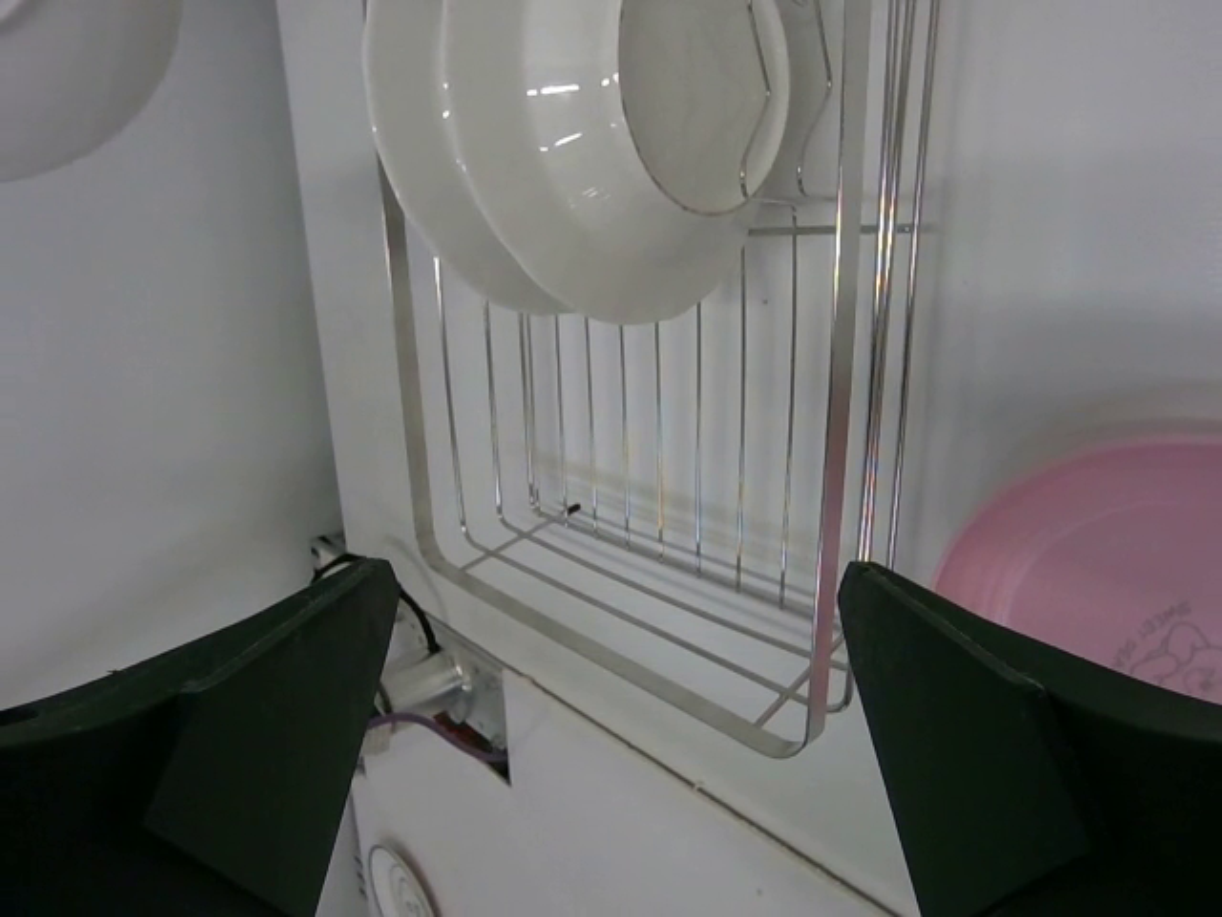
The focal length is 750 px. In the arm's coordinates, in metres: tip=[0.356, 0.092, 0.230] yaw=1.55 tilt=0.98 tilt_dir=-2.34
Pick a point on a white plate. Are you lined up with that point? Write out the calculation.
White plate: at (608, 239)
Going straight down, the gripper lands at: (1046, 419)
Error right in the image ≈ -0.115 m
Error up in the image ≈ 0.071 m
Image right, in the arm's axes = (cos(yaw), sin(yaw)) = (cos(1.55), sin(1.55)) = (0.021, 1.000)
Image up, in the arm's axes = (-sin(yaw), cos(yaw)) = (-1.000, 0.021)
Move = error right × image right + error up × image up = -0.115 × (0.021, 1.000) + 0.071 × (-1.000, 0.021) = (-0.073, -0.114) m
New position = tip + move = (0.356, 0.092) + (-0.073, -0.114) = (0.283, -0.022) m
Distance to move = √((-0.073)² + (-0.114)²) = 0.135 m
Lined up (within 0.02 m)? 0.135 ≥ 0.02, so no
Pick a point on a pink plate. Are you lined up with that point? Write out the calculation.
Pink plate: at (1093, 558)
Going straight down, the gripper lands at: (1046, 419)
Error right in the image ≈ 0.025 m
Error up in the image ≈ -0.053 m
Image right, in the arm's axes = (cos(yaw), sin(yaw)) = (cos(1.55), sin(1.55)) = (0.021, 1.000)
Image up, in the arm's axes = (-sin(yaw), cos(yaw)) = (-1.000, 0.021)
Move = error right × image right + error up × image up = 0.025 × (0.021, 1.000) + (-0.053) × (-1.000, 0.021) = (0.054, 0.024) m
New position = tip + move = (0.356, 0.092) + (0.054, 0.024) = (0.410, 0.116) m
Distance to move = √(0.054² + 0.024²) = 0.059 m
Lined up (within 0.02 m)? 0.059 ≥ 0.02, so no
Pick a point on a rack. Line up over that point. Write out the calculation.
Rack: at (638, 491)
Going straight down, the gripper lands at: (1046, 419)
Error right in the image ≈ -0.239 m
Error up in the image ≈ -0.080 m
Image right, in the arm's axes = (cos(yaw), sin(yaw)) = (cos(1.55), sin(1.55)) = (0.021, 1.000)
Image up, in the arm's axes = (-sin(yaw), cos(yaw)) = (-1.000, 0.021)
Move = error right × image right + error up × image up = -0.239 × (0.021, 1.000) + (-0.080) × (-1.000, 0.021) = (0.075, -0.241) m
New position = tip + move = (0.356, 0.092) + (0.075, -0.241) = (0.431, -0.149) m
Distance to move = √(0.075² + (-0.241)²) = 0.252 m
Lined up before moving (within 0.02 m)? 0.252 ≥ 0.02, so no
